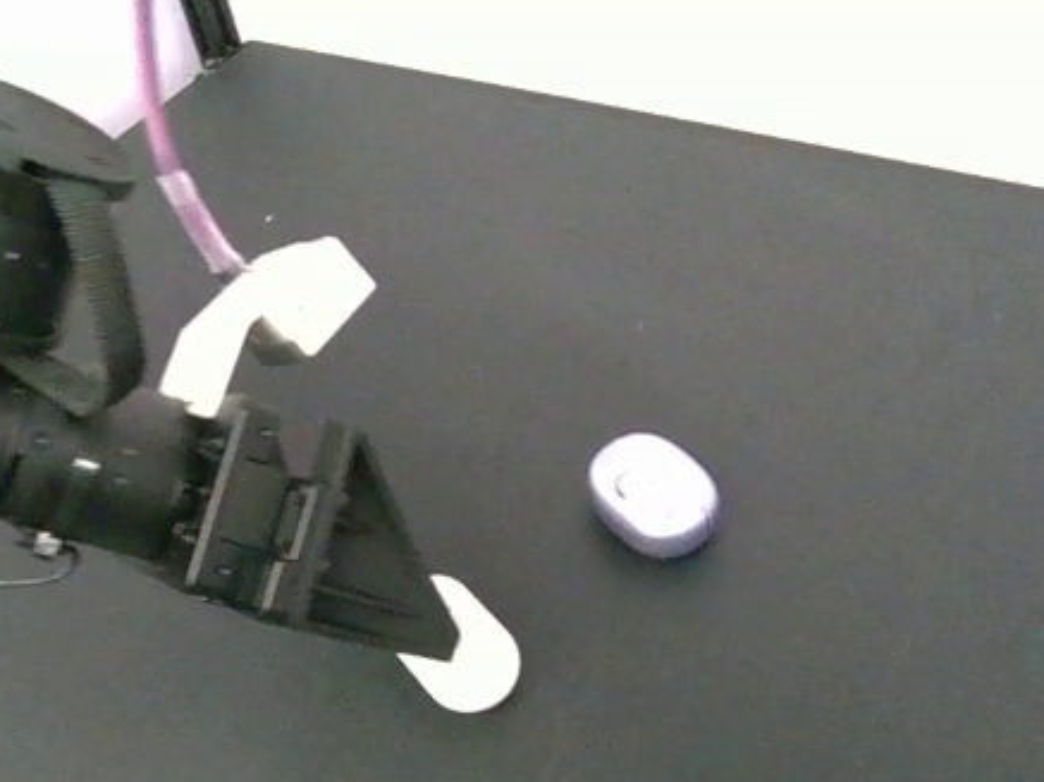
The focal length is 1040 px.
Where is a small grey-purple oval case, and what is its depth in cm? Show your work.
Pixel: (651, 481)
Edge pixels: (606, 448), (702, 544)
Size in pixels = sqrt((702 - 606)**2 + (544 - 448)**2) = 136 px
True size ~ 6.0 cm
Depth = focal length * true size / size in pixels = 1040 * 6.0 / 136 = 45.9 cm
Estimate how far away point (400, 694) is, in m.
0.427
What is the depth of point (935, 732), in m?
0.381
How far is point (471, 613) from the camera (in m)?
0.428
